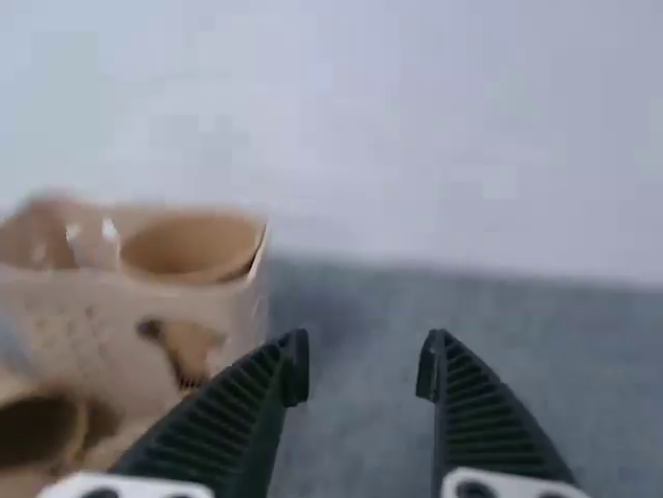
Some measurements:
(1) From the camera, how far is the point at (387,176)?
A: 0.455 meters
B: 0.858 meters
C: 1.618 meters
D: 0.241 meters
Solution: A: 0.455 meters
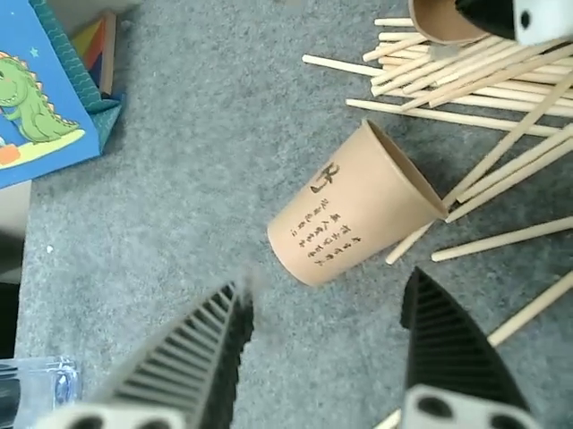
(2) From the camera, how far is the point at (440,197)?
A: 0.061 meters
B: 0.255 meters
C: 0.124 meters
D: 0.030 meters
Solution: B: 0.255 meters
